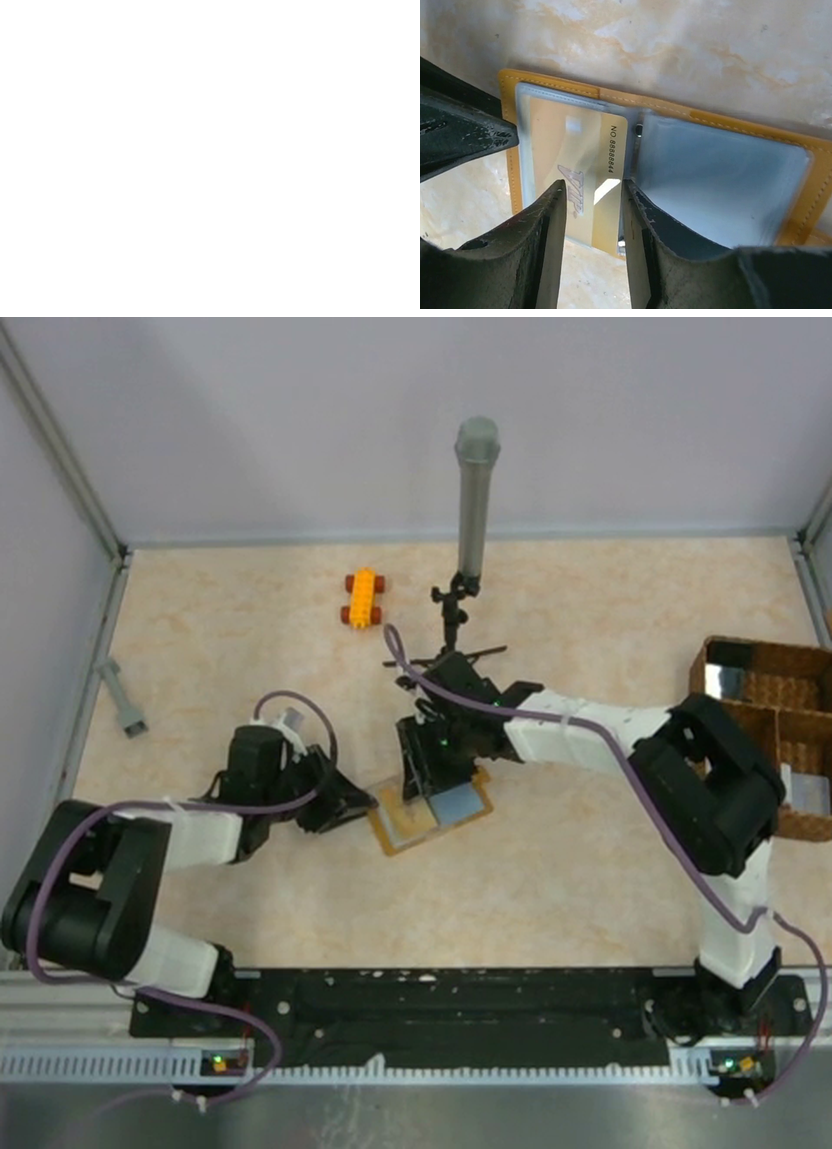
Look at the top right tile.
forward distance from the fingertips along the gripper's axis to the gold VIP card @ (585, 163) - 1.3 cm.
